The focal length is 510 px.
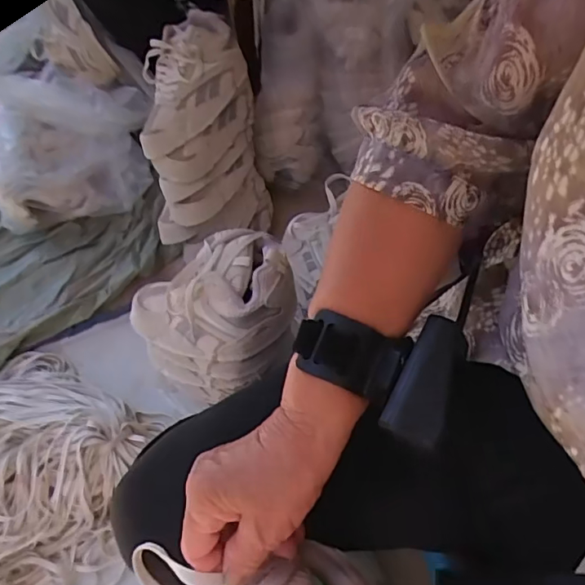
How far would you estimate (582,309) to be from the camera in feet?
0.647

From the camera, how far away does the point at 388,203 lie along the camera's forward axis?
0.272 meters

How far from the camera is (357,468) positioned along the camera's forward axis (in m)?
0.334

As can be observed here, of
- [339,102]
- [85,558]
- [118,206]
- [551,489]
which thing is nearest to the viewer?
[551,489]

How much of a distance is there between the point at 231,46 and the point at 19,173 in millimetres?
461

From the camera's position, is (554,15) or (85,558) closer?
(554,15)

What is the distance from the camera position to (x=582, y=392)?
194 millimetres

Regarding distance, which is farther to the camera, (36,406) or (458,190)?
(36,406)

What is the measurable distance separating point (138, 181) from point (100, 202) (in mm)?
85

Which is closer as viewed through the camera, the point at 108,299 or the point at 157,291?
the point at 157,291

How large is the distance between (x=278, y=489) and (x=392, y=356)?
93mm

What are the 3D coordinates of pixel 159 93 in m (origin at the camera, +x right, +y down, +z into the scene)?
(-0.202, -0.303, 0.774)

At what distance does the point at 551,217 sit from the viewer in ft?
0.674

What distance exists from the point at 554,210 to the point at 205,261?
0.422 meters

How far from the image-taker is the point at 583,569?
233mm

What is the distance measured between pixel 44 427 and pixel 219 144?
497 mm

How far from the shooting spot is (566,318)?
20.3 centimetres

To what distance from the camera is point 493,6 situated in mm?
235

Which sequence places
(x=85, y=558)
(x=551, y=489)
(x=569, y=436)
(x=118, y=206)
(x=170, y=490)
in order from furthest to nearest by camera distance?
1. (x=118, y=206)
2. (x=85, y=558)
3. (x=170, y=490)
4. (x=551, y=489)
5. (x=569, y=436)

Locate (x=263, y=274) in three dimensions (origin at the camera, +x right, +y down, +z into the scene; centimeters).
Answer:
(-3.0, -1.8, 52.2)

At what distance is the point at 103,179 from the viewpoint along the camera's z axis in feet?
3.218

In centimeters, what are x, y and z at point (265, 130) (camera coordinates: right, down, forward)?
(-5.3, -31.8, 100.2)

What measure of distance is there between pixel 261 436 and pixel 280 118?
74.8 centimetres
